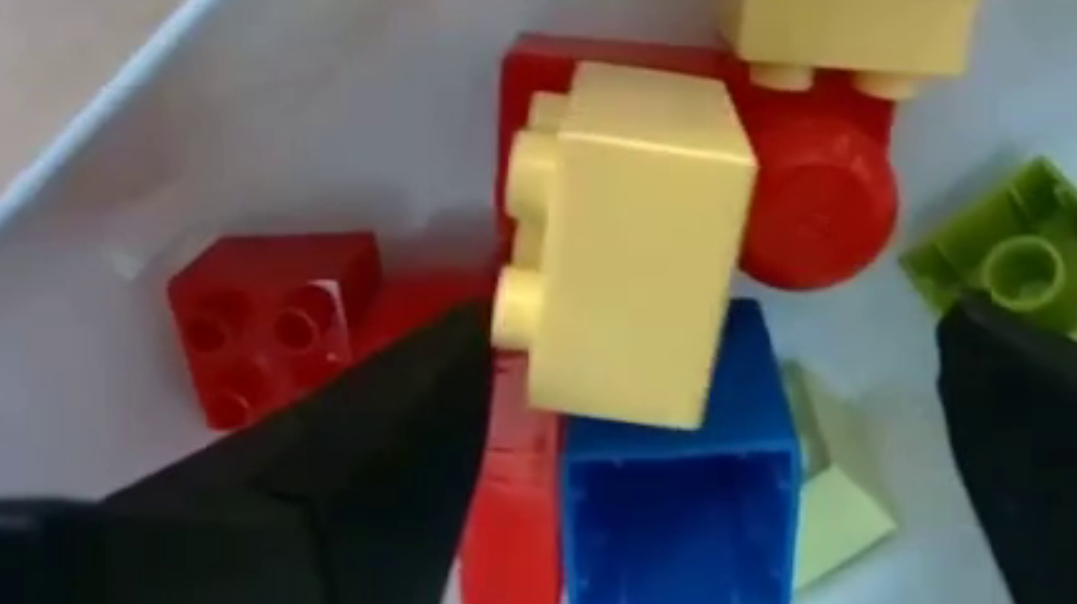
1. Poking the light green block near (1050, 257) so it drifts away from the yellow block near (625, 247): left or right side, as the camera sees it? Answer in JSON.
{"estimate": "left"}
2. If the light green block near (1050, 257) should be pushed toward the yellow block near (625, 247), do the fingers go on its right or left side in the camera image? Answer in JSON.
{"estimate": "right"}
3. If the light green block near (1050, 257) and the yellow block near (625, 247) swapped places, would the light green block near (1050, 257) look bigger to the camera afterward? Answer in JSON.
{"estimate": "yes"}
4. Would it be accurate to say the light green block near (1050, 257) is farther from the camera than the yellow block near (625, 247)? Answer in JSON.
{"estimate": "yes"}
